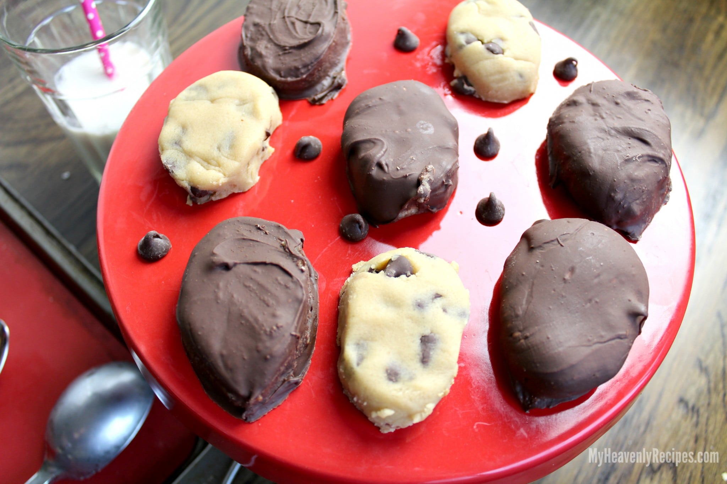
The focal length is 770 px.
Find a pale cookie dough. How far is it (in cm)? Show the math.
Pixel: (400, 334)
Edge pixels: (386, 432), (414, 249)
Apparent size = sqrt((414 - 386)^2 + (432 - 249)^2) = 185 px
Real size ≈ 6.2 cm
Distance from the camera = focal length * real size / apparent size = 770 * 6.2 / 185 = 25.8 cm
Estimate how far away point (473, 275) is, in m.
0.286
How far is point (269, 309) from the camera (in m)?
0.257
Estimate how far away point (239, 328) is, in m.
0.254
